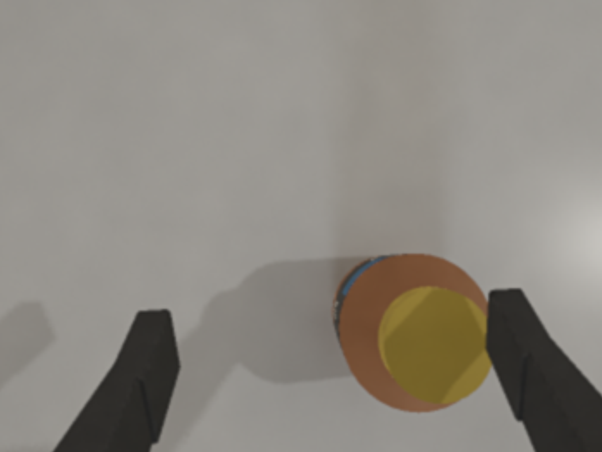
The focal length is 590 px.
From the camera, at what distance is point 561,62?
0.881ft

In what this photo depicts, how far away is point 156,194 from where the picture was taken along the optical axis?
268 mm

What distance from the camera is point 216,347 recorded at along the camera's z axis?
10.39 inches

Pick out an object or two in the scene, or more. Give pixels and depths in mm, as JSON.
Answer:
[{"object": "bottle", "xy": [413, 330], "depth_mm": 161}]

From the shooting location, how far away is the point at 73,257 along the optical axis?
0.267 metres

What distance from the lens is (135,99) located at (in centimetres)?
27.1

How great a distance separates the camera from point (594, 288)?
26.3 cm

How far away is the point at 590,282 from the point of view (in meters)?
0.263
